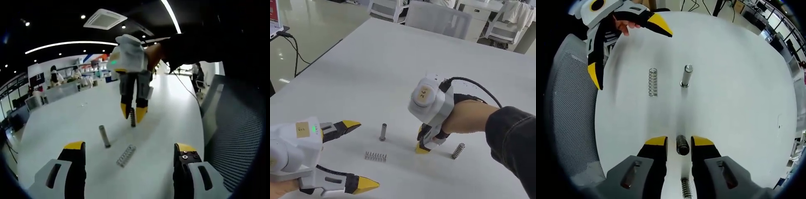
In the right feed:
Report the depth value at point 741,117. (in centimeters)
I'd estimate 14.7 cm.
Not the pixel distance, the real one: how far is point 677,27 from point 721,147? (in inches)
About 13.0 in apart.
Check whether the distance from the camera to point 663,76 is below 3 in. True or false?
false
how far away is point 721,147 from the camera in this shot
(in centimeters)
Close to 13.5 cm.
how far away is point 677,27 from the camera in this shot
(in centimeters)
It's roughly 20.7 cm from the lens.
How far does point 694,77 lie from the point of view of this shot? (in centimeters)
It's 16.7 cm away.
